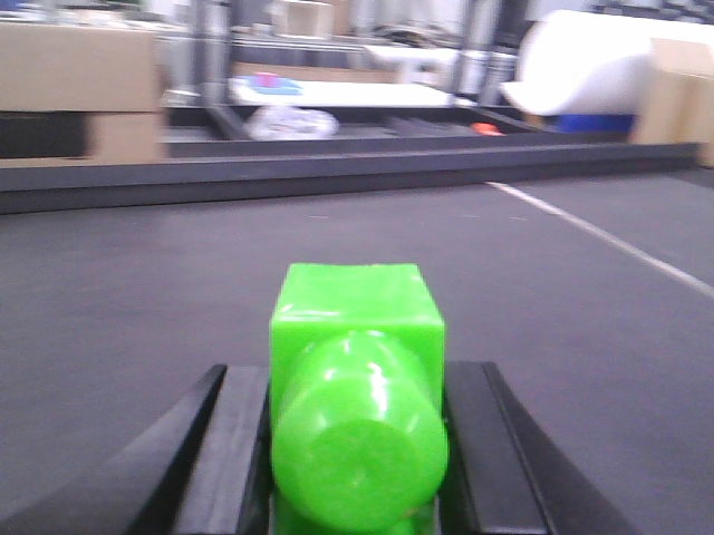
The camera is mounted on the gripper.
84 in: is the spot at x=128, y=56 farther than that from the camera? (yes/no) No.
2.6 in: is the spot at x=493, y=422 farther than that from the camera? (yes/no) Yes.
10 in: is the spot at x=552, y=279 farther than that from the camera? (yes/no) Yes.
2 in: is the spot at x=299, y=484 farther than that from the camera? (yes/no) Yes.
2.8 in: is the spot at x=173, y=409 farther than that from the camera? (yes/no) Yes.
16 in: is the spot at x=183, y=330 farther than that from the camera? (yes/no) Yes.
